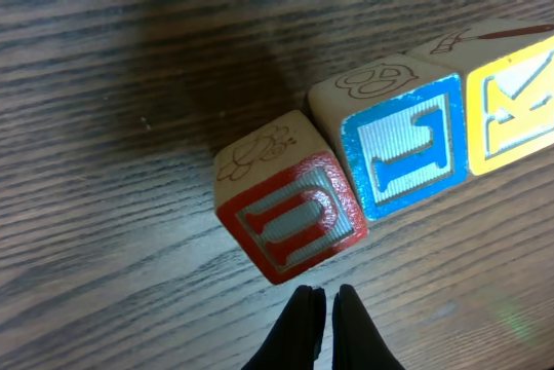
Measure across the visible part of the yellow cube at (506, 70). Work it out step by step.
Physical span: about 3.9 cm
Edge pixels: (485, 21), (539, 149)
Span in the image = sqrt((539 - 485)^2 + (149 - 21)^2) = 139 px
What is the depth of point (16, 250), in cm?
9.6
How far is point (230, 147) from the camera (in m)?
0.096
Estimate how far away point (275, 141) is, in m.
0.086
